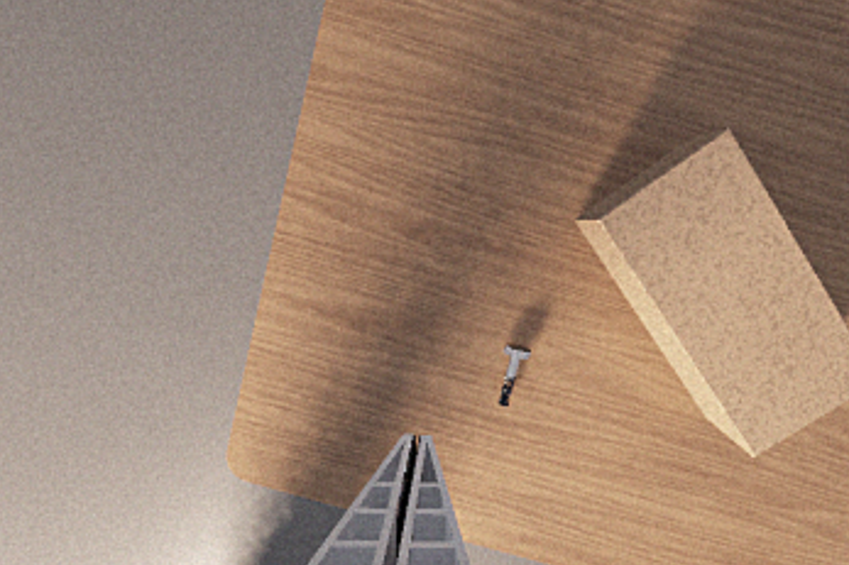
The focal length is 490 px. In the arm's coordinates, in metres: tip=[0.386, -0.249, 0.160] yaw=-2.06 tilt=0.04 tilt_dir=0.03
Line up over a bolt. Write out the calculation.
Bolt: at (512, 370)
Going straight down, the gripper lands at: (443, 340)
Offset right in the picture ≈ 0.037 m
Offset up in the picture ≈ -0.012 m
Picture right, in the arm's axes = (cos(yaw), sin(yaw)) = (cos(-2.06), sin(-2.06)) = (-0.470, -0.883)
Picture up, in the arm's axes = (-sin(yaw), cos(yaw)) = (0.883, -0.470)
Move = offset right × picture right + offset up × picture up = 0.037 × (-0.470, -0.883) + (-0.012) × (0.883, -0.470) = (-0.028, -0.027) m
Target = tip + move = (0.386, -0.249) + (-0.028, -0.027) = (0.358, -0.276) m
Distance to move = √((-0.028)² + (-0.027)²) = 0.039 m
Already lined up (within 0.02 m)? 0.039 ≥ 0.02, so no
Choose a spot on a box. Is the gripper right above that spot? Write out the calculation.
Box: at (727, 292)
Going straight down, the gripper lands at: (443, 340)
Offset right in the picture ≈ 0.124 m
Offset up in the picture ≈ 0.035 m
Picture right, in the arm's axes = (cos(yaw), sin(yaw)) = (cos(-2.06), sin(-2.06)) = (-0.470, -0.883)
Picture up, in the arm's axes = (-sin(yaw), cos(yaw)) = (0.883, -0.470)
Move = offset right × picture right + offset up × picture up = 0.124 × (-0.470, -0.883) + 0.035 × (0.883, -0.470) = (-0.027, -0.126) m
Target = tip + move = (0.386, -0.249) + (-0.027, -0.126) = (0.359, -0.375) m
Distance to move = √((-0.027)² + (-0.126)²) = 0.129 m
Lined up (within 0.02 m)? 0.129 ≥ 0.02, so no
